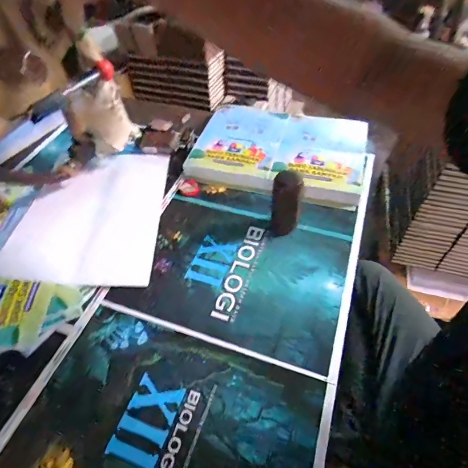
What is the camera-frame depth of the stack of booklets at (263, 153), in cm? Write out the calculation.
Edge pixels: (192, 146), (364, 169)
Physical size across the line of sight ~ 32.6 cm
Size in pixels = sqrt((364 - 192)**2 + (169 - 146)**2) = 174 px
Focal length ~ 340 px
Depth = focal length * physical size / size in pixels = 340 * 32.6 / 174 = 63.7 cm
